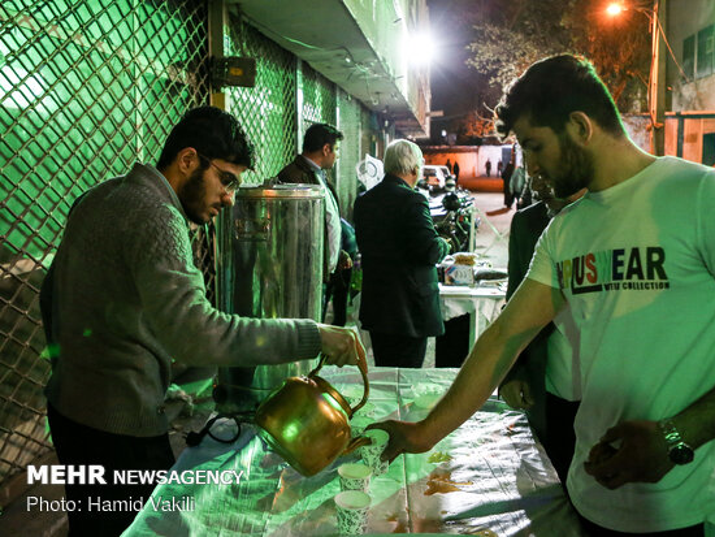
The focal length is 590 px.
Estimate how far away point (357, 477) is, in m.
1.735
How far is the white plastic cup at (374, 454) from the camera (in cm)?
184.8
